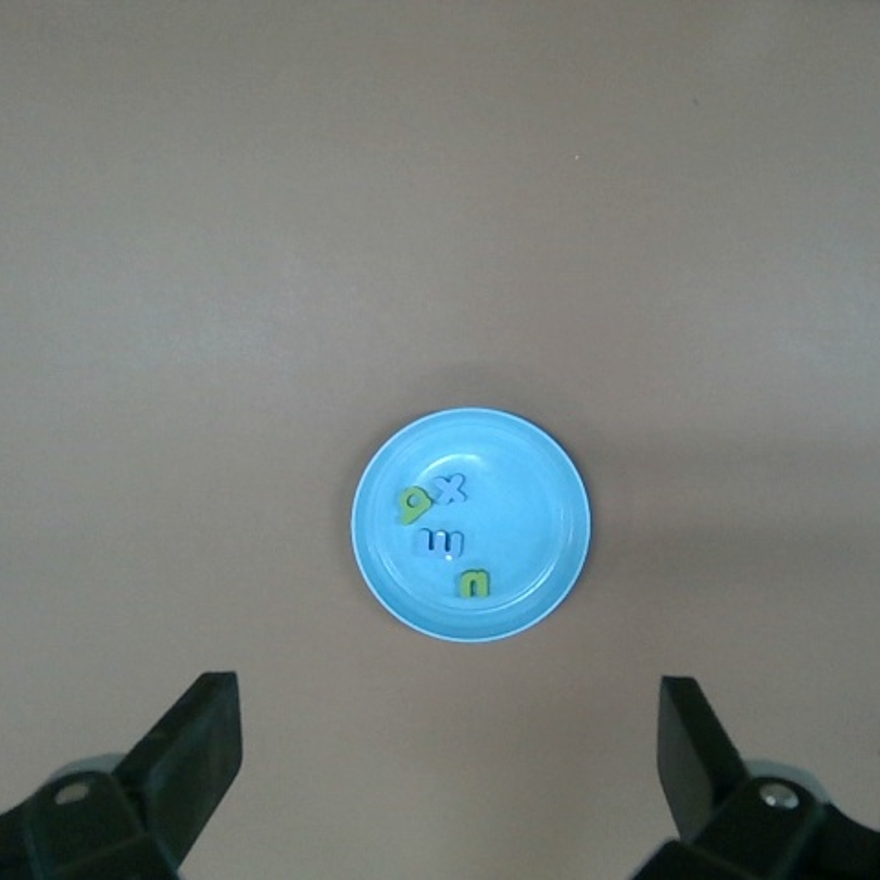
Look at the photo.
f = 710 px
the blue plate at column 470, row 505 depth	0.61 m
